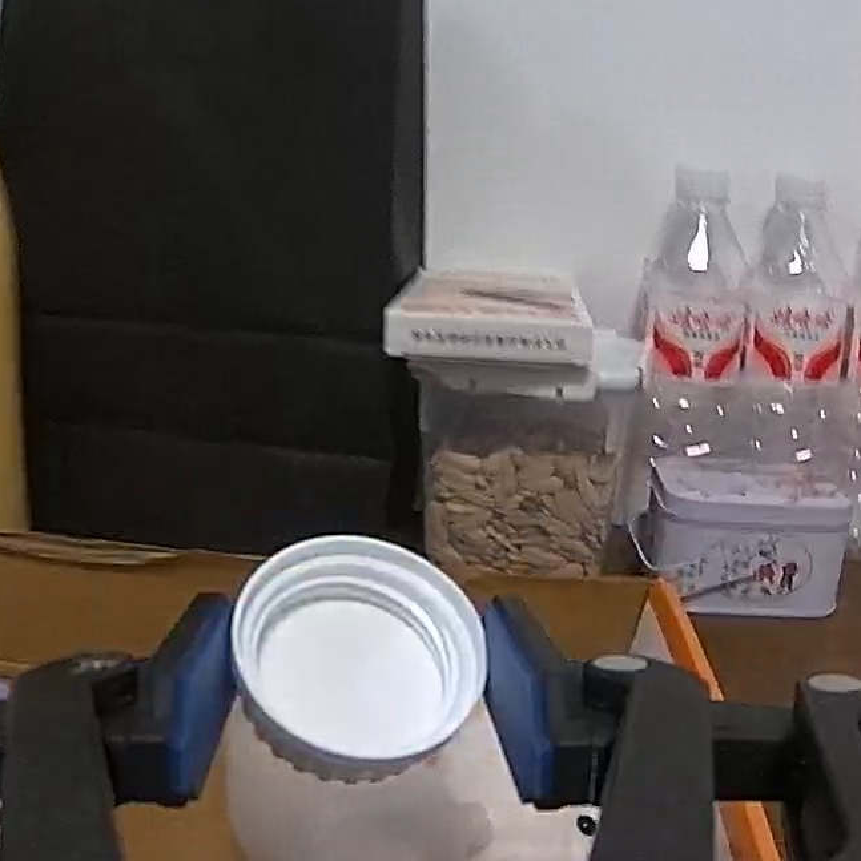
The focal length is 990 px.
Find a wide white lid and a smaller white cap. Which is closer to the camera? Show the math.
Wide white lid: at (354, 640), depth ≈ 12.5 cm
Smaller white cap: at (693, 184), depth ≈ 54.0 cm
Depths: 12.5 < 54.0
Closer to the camera: wide white lid
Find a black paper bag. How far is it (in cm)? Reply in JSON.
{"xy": [206, 141], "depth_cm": 51.5}
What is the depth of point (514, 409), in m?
0.489
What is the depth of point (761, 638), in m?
0.451
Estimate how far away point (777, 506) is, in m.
0.465
